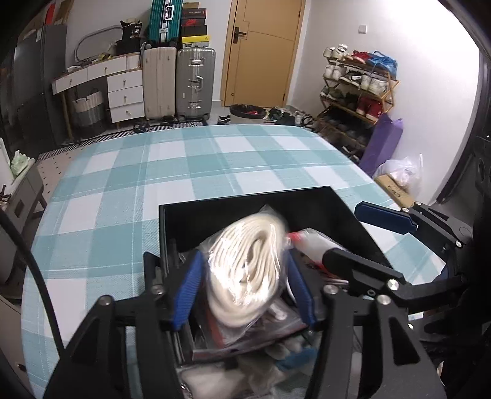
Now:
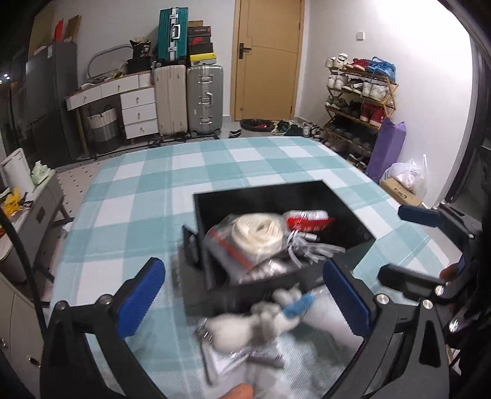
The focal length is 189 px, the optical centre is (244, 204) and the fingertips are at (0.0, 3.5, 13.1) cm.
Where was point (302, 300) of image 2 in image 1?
[302, 354]
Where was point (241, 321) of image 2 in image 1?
[225, 375]
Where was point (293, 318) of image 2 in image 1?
[289, 370]
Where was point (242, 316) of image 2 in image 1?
[226, 368]
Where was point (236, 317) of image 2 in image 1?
[219, 370]
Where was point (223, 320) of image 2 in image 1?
[202, 376]
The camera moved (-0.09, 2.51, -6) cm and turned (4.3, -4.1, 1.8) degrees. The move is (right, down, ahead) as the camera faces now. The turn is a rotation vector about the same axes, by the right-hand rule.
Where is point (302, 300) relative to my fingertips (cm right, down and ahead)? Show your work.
Same point in image 1: (302, 354)
Lens distortion: too large to triangulate
Depth by eye ≈ 14.3 cm
Right of the camera ≈ 5.1 cm
Down from the camera ≈ 8.4 cm
From the fingertips = (right, down, depth) − fingertips = (5.1, 8.4, 14.3) − (0.0, 3.5, 13.1) = (5.1, 4.9, 1.2) cm
Would the fingertips close on that exact spot? no
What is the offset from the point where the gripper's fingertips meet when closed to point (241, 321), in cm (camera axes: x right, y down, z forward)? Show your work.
Same point in image 1: (225, 375)
Lens distortion: too large to triangulate
Depth by eye ≈ 14.2 cm
Right of the camera ≈ -0.2 cm
Down from the camera ≈ 10.2 cm
From the fingertips = (right, down, depth) − fingertips = (-0.2, 10.2, 14.2) − (0.0, 3.5, 13.1) = (-0.2, 6.7, 1.1) cm
Would the fingertips close on that exact spot? no
